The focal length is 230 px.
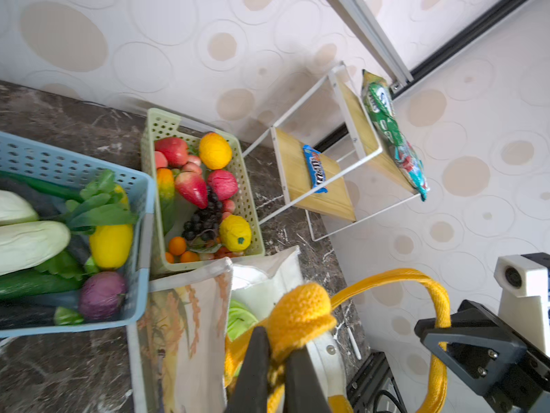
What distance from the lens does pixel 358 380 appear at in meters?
0.652

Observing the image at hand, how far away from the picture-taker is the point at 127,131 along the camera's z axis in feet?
1.561

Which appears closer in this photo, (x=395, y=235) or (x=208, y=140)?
(x=208, y=140)

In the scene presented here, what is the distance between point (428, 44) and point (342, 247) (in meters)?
0.646

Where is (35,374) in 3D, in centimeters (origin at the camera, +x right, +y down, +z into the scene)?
(-28.6, 18.8, 27.4)

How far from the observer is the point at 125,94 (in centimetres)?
48.0

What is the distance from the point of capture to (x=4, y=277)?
0.844 ft

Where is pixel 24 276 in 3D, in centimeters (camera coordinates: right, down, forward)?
(-29.3, 7.7, 26.9)

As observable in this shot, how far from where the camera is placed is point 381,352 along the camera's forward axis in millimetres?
791

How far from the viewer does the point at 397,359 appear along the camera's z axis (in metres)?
0.772

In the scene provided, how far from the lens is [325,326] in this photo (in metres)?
0.087

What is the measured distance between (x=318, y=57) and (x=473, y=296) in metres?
0.731

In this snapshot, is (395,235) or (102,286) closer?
(102,286)

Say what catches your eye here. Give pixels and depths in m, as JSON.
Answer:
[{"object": "small blue packet", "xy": [316, 173], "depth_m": 0.579}]

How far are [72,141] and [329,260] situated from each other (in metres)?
0.721

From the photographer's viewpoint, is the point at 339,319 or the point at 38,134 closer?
the point at 38,134

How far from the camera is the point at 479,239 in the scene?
2.058 ft

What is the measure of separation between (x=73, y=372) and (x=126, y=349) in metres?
0.060
